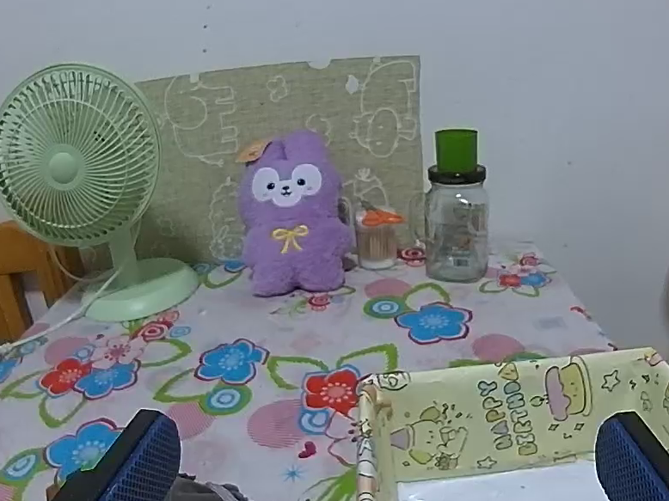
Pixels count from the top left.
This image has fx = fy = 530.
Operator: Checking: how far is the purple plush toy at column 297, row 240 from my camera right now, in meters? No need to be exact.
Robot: 0.65 m
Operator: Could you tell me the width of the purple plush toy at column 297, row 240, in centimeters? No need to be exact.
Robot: 12 cm
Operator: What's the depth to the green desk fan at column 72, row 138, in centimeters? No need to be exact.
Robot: 49 cm
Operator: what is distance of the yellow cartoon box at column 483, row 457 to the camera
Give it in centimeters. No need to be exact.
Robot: 33 cm
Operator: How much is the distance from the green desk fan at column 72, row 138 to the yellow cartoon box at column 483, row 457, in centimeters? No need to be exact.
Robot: 51 cm
